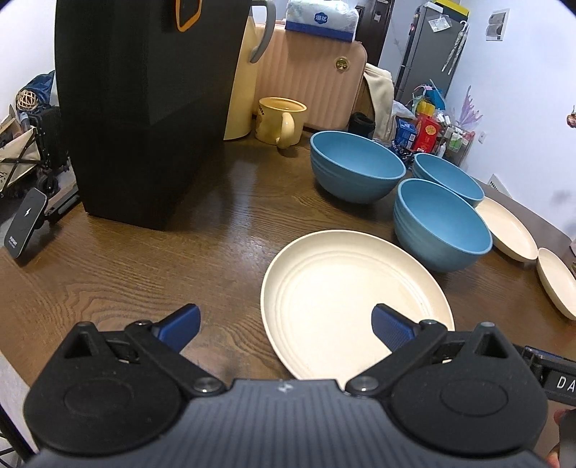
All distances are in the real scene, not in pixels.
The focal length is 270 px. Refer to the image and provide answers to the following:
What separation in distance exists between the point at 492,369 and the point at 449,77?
342.7 cm

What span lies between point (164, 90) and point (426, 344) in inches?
10.93

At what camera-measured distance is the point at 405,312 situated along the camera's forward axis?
10.56 inches

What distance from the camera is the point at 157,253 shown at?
0.908 feet

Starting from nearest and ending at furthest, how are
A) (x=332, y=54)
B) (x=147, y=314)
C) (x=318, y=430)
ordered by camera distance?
(x=318, y=430) → (x=147, y=314) → (x=332, y=54)

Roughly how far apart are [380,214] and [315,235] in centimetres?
16.1

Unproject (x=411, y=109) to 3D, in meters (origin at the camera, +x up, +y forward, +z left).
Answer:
(1.391, 2.405, -1.313)

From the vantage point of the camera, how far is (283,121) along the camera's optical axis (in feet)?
1.492

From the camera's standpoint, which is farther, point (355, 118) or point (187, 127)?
point (355, 118)

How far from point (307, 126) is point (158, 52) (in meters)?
0.465

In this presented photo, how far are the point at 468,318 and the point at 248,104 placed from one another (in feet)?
1.719

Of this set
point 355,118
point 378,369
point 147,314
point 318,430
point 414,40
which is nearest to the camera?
point 318,430

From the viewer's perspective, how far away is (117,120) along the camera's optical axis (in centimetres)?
20.3

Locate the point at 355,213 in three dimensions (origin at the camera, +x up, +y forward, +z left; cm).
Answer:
(4.0, 39.3, -10.1)

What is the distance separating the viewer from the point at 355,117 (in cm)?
56.9

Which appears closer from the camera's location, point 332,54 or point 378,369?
point 378,369

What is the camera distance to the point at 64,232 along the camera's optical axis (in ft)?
0.869

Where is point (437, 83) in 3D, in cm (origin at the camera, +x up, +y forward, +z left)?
(181.4, 237.1, -173.3)

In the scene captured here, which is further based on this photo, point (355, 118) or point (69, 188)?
point (355, 118)

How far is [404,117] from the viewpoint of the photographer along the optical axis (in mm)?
2034

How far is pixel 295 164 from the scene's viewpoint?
472 mm

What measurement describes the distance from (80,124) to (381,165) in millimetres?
439

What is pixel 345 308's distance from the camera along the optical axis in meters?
0.263
